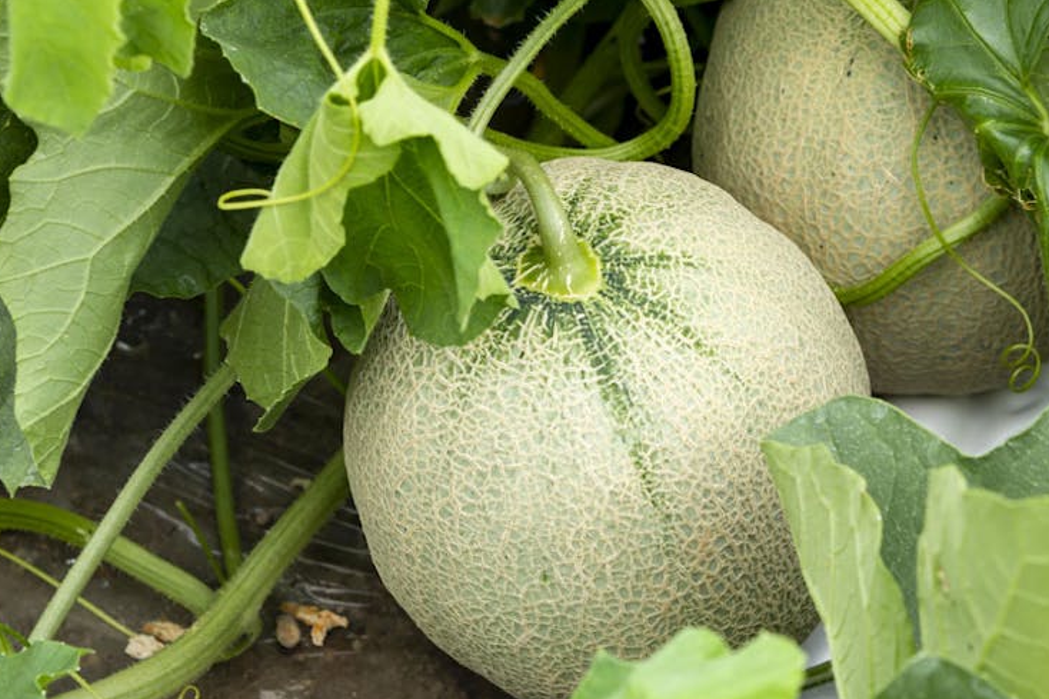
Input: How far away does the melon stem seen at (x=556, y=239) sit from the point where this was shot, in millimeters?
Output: 758 mm
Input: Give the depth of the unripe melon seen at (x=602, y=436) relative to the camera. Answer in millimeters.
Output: 740 mm
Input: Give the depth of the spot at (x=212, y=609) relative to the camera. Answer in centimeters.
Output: 84.0 cm
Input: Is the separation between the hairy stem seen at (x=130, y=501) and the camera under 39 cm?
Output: No
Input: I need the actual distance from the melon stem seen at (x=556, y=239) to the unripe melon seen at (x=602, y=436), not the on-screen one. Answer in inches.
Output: 2.2 in
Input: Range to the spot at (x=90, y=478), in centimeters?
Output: 91.0 cm
